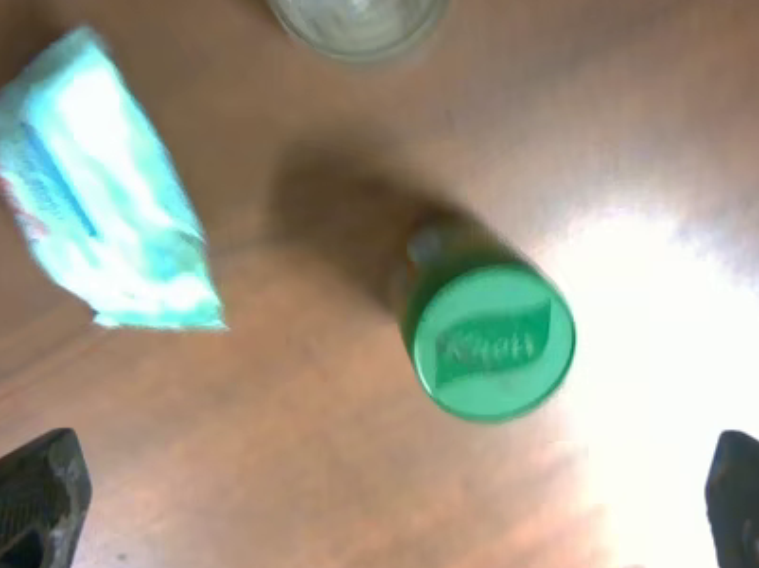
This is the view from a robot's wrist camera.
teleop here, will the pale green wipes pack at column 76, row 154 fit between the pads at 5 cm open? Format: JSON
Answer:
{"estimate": false}
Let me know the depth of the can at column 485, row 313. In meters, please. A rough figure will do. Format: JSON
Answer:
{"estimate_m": 0.23}
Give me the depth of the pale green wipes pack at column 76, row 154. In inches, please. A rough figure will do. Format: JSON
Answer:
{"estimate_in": 9}
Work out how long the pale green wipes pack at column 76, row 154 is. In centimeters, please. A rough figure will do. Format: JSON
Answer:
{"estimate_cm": 12}
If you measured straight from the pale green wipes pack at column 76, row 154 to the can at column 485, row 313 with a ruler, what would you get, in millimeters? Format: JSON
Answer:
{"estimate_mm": 170}
